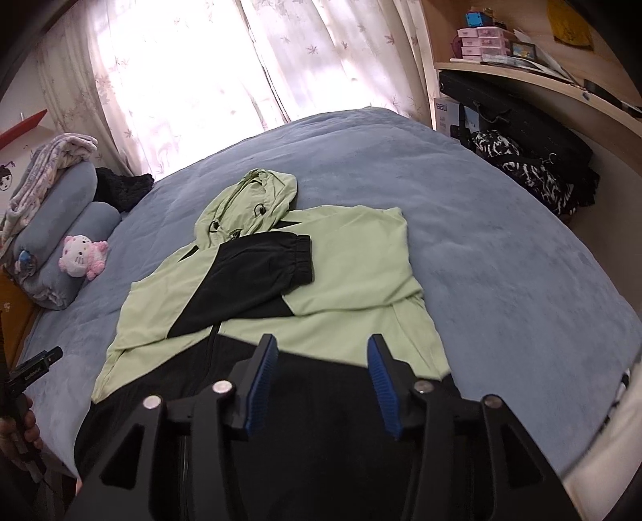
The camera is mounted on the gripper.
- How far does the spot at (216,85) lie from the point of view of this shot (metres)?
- roughly 0.923 metres
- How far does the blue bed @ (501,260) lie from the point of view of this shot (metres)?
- roughly 0.280 metres
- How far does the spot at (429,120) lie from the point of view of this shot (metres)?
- roughly 1.049 metres
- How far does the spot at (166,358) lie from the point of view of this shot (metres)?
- roughly 0.298 metres
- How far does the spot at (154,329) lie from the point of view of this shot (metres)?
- roughly 0.349 metres
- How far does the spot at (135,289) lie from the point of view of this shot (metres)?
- roughly 0.463 metres
